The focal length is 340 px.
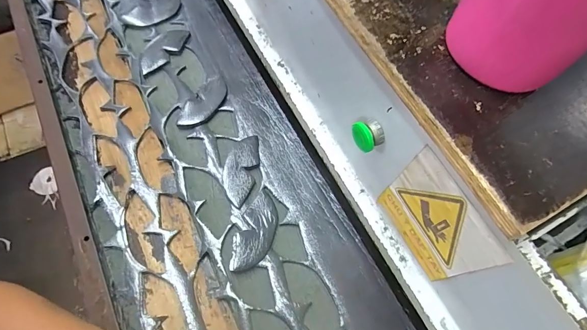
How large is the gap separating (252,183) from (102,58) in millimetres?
459

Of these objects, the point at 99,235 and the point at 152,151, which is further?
the point at 152,151

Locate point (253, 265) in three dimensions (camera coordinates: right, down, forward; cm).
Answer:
(-6.4, 15.9, 53.9)

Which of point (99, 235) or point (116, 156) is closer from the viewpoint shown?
point (99, 235)

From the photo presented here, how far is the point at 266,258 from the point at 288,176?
0.15 metres

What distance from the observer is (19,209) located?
1647 mm

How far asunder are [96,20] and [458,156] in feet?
2.76

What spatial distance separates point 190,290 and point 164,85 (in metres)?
0.41

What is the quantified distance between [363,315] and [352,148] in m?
0.26

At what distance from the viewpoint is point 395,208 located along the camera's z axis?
17.78 inches

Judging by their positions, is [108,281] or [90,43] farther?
[90,43]

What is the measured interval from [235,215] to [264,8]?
0.37 meters

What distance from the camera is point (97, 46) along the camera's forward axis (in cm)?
76.3

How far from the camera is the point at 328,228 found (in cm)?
58.1

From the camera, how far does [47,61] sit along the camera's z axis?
2.391 feet

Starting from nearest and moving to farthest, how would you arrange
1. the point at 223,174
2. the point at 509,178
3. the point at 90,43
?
1. the point at 509,178
2. the point at 223,174
3. the point at 90,43

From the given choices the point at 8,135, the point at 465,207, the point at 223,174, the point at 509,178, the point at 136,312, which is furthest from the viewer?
the point at 8,135

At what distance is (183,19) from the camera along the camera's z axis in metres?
0.79

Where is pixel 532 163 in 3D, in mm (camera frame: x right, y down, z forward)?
(211, -1, 299)

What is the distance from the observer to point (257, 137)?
648 mm

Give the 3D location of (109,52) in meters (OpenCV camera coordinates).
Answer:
(-0.406, -0.249, 0.752)

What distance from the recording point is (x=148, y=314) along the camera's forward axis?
51.2 cm

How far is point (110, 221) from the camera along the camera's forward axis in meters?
0.57
